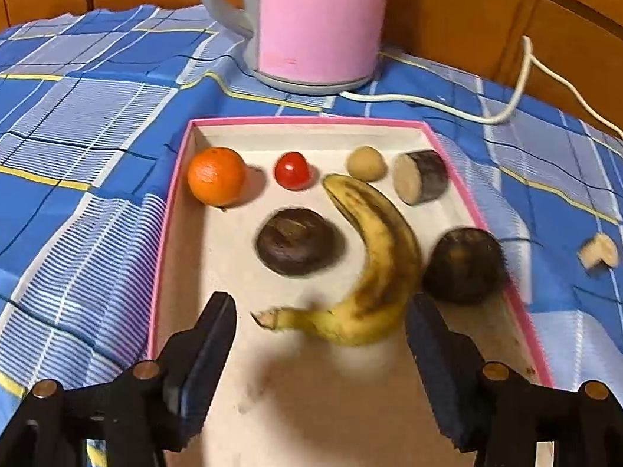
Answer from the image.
If the items were numbered upward starting from the bottom of the picture, which of the kettle located at (310, 19) or the dark brown round fruit located at (294, 243) gets the smaller number?

The dark brown round fruit

If the photo were rotated 180 degrees, which side of the small orange fruit located at (215, 171) would the pale round fruit located at (366, 163) be on, right or left?

Left

If x-coordinates increased from the right edge toward the left edge, would the pale round fruit located at (366, 163) have a higher x-coordinate than the small orange fruit located at (215, 171)?

No

